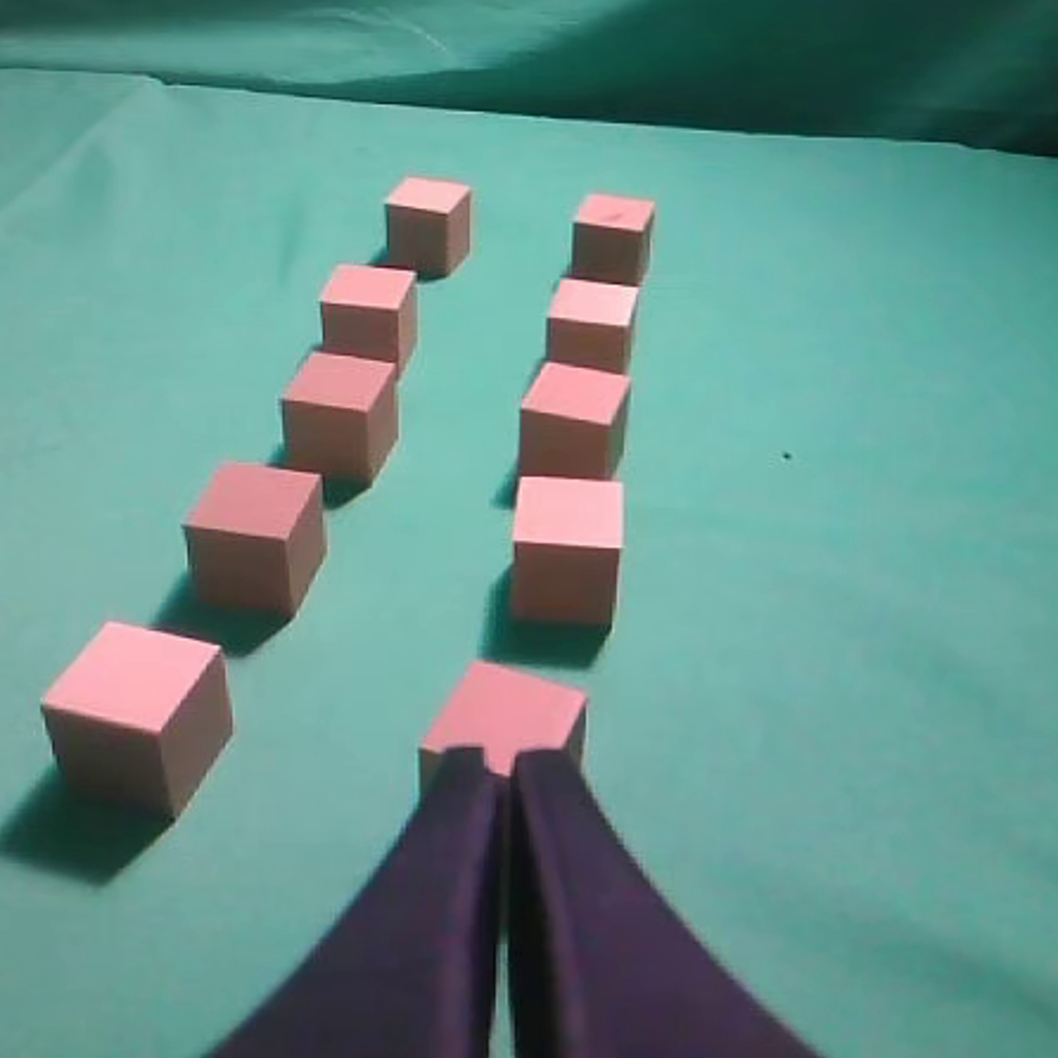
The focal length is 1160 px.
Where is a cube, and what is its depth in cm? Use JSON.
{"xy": [136, 715], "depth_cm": 25.7}
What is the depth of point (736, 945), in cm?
25.0
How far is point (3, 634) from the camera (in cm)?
31.1
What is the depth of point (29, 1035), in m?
0.228
